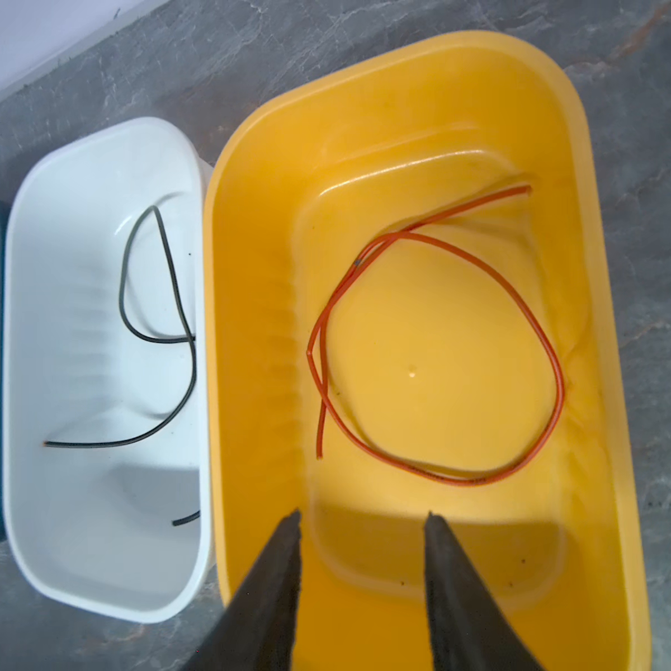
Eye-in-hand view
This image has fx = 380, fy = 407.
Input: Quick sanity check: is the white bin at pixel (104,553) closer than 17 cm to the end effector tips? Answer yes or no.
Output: No
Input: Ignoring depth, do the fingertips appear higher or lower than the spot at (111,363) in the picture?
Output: Lower
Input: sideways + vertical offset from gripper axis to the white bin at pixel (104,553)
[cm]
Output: Left by 15.8 cm / down by 13.7 cm
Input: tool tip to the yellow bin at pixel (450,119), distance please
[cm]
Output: Around 16.8 cm
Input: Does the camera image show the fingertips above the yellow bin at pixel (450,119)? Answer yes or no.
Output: No
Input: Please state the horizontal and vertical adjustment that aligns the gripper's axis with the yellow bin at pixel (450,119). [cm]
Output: Right by 4.4 cm / up by 8.8 cm
